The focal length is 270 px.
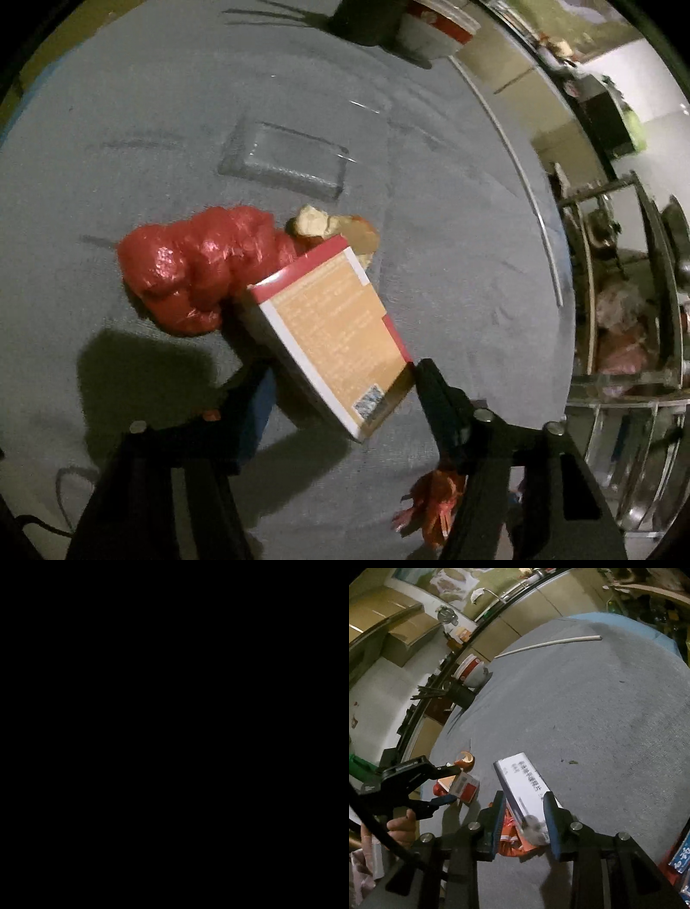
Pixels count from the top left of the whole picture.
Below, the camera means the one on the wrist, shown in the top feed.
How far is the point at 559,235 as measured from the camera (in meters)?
0.348

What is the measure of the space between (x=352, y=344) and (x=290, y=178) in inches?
4.34

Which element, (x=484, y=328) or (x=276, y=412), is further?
(x=484, y=328)

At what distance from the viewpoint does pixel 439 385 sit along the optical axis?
9.1 centimetres

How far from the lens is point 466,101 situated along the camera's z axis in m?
0.285

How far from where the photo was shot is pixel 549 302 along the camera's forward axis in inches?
11.15

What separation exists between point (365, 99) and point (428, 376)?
0.231 metres

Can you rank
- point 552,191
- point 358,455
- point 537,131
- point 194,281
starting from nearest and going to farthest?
point 194,281 < point 358,455 < point 552,191 < point 537,131

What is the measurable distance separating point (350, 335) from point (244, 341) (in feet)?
0.196

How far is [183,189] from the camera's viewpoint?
0.398ft

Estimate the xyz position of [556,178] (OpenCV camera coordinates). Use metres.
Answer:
(1.117, -0.616, 0.956)

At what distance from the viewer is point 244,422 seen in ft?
0.230

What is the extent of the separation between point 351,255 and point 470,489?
90mm

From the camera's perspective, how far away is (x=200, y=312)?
0.094 meters

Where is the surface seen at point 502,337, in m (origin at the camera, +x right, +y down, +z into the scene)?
(0.150, 0.039, 0.219)

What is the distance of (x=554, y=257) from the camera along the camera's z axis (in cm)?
31.3

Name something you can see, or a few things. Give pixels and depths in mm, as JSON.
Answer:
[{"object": "red plastic bag", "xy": [200, 265], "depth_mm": 82}, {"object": "orange-and-red carton", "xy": [330, 332], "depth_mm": 96}, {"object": "grey table", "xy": [453, 216], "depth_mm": 210}]

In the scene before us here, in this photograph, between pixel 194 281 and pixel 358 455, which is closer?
pixel 194 281
